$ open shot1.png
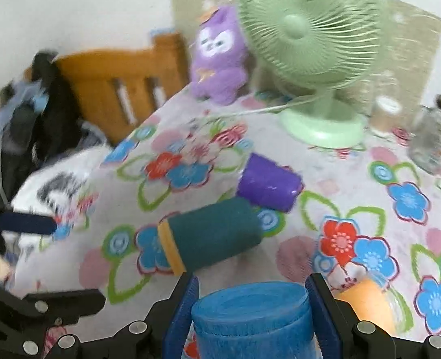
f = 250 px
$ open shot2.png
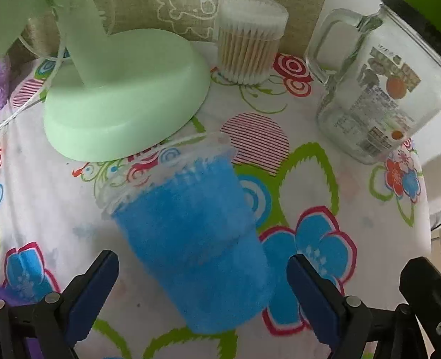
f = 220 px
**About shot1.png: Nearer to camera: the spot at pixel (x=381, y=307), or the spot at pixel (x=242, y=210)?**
Should be the spot at pixel (x=381, y=307).

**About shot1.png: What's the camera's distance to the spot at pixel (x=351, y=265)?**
Roughly 10.2 in.

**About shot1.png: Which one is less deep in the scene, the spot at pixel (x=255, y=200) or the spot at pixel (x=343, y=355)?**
It's the spot at pixel (x=343, y=355).

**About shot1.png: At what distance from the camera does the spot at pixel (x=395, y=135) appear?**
Maybe 17.0 in.

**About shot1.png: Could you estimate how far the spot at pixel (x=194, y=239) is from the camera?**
That's 9.9 in.

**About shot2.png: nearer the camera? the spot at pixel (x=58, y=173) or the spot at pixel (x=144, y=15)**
That's the spot at pixel (x=58, y=173).

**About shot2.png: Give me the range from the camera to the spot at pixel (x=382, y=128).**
Roughly 4.7 in from the viewpoint.

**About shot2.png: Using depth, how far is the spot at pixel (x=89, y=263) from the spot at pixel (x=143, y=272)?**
My estimate is 1.6 in.

